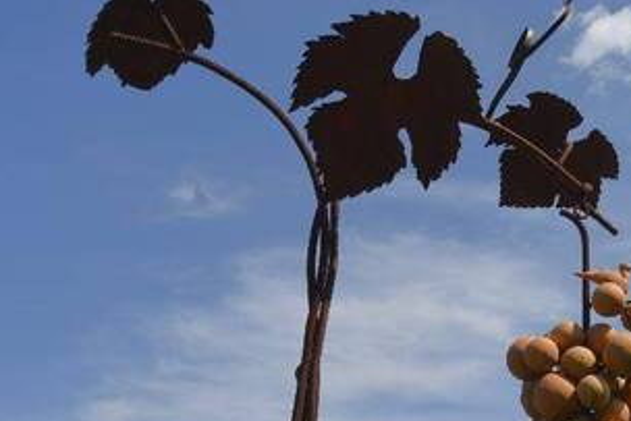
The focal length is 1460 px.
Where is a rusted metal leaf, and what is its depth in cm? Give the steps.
Location: (154, 25)
Edges: (86, 63), (206, 3)
Apparent size = √((206 − 86)² + (63 − 3)²) = 134 px
True size ≈ 28.1 cm
Depth = focal length × true size ÷ apparent size = 1460 × 28.1 ÷ 134 = 306.2 cm
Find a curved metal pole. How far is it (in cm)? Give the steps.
Location: (252, 92)
Edges: (115, 32), (326, 198)
Apparent size = √((326 − 115)² + (198 − 32)²) = 268 px
True size ≈ 55.8 cm
Depth = focal length × true size ÷ apparent size = 1460 × 55.8 ÷ 268 = 304.0 cm
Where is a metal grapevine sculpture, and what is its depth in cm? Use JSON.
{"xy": [586, 366], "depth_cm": 329.8}
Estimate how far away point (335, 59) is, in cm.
306.7
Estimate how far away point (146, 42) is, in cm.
303.0
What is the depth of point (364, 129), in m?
3.08
